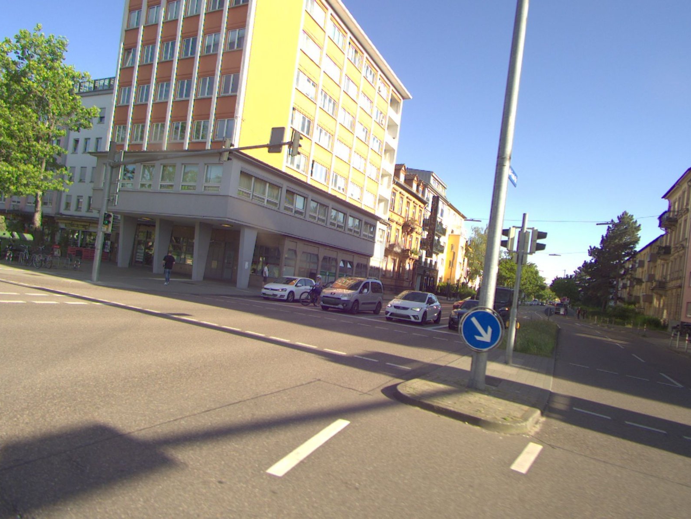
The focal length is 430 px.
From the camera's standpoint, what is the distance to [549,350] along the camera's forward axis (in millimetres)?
13316

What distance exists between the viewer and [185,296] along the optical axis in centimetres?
1939

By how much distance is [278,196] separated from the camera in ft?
102

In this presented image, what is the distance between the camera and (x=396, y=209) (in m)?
51.9

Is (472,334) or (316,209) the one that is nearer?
(472,334)

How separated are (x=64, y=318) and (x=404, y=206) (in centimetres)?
4834

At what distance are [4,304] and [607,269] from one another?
70713 mm

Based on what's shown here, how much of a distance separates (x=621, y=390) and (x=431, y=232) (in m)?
52.1

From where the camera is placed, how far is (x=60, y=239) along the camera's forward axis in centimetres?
4635

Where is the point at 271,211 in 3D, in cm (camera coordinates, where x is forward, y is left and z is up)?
(2976, 518, 319)

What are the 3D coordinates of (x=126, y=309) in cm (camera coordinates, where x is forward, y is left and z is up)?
(1097, 564, -125)

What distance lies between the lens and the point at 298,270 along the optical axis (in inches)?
1342

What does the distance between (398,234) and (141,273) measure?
31.0m

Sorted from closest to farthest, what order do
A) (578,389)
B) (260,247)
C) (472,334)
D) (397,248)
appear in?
(472,334) < (578,389) < (260,247) < (397,248)

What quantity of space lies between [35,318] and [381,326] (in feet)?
34.6

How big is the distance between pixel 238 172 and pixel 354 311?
40.9 feet

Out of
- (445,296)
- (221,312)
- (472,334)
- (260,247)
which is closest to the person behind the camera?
(472,334)

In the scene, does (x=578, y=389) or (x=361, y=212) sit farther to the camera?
(x=361, y=212)

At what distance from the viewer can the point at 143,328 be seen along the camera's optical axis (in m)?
8.48

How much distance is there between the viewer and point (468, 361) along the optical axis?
968cm

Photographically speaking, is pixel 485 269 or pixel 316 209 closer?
pixel 316 209

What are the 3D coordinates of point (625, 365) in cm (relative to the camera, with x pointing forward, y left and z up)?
(1384, -918, -335)

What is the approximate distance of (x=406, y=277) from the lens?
180 ft
